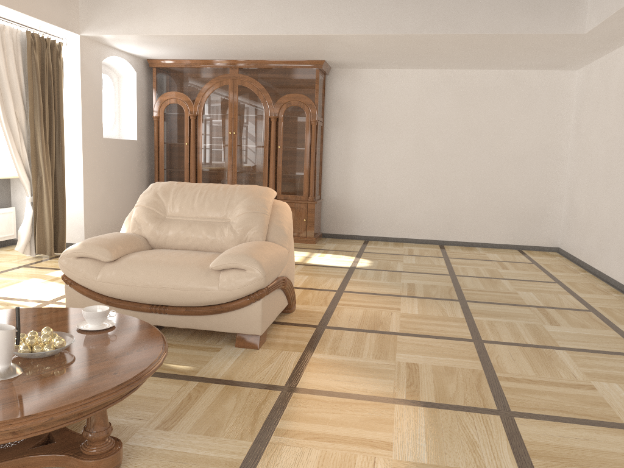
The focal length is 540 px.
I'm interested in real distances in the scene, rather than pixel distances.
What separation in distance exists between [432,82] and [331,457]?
5.96 m

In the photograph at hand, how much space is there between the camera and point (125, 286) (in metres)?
3.18

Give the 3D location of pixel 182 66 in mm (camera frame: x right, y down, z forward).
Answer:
(-1678, -2168, 7003)

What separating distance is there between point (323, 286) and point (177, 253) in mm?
1640

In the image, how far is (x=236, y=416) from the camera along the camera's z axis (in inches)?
91.2

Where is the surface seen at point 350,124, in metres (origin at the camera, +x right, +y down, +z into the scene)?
(0.52, -1.49, 7.31)

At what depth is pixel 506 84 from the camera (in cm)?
691

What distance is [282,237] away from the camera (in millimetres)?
3685

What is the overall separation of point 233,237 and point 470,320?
5.84 ft

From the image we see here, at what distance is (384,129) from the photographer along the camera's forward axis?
285 inches

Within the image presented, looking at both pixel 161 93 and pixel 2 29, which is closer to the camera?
pixel 2 29

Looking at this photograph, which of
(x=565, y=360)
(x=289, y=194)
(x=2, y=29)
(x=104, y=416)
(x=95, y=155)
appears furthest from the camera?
(x=289, y=194)

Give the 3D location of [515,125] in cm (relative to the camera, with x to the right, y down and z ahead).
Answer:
(262, -139, 695)

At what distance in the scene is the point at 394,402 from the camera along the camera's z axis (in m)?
2.50

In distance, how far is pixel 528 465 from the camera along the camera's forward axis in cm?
202

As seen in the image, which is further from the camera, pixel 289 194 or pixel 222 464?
pixel 289 194

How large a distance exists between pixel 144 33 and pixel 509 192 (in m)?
4.81

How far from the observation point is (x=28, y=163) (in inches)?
208

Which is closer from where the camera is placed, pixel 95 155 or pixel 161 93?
pixel 95 155

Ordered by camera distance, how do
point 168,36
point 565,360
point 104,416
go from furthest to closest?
point 168,36
point 565,360
point 104,416

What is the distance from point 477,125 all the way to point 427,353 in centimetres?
465

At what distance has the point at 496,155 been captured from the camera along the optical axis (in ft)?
23.1

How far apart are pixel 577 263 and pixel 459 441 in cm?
478
